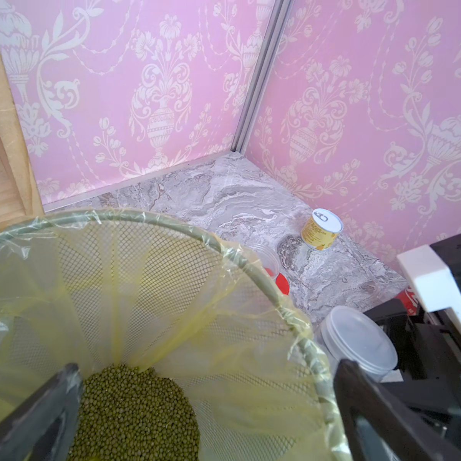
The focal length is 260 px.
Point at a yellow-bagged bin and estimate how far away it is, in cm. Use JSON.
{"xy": [98, 289], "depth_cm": 22.0}
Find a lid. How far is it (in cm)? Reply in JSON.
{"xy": [325, 218], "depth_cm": 60.9}
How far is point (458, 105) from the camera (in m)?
0.50
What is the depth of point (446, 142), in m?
0.53
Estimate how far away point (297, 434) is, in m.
0.14
